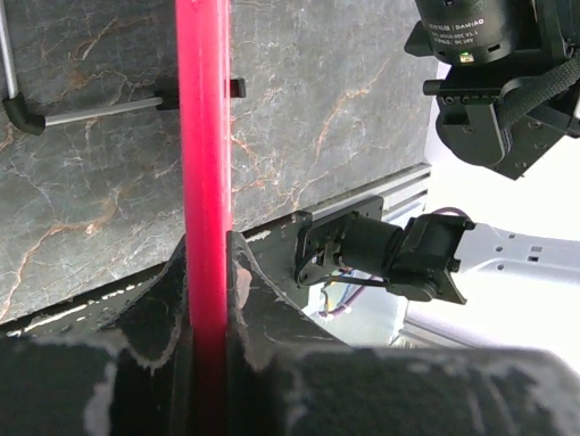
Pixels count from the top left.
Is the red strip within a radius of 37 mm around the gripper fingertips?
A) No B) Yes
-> A
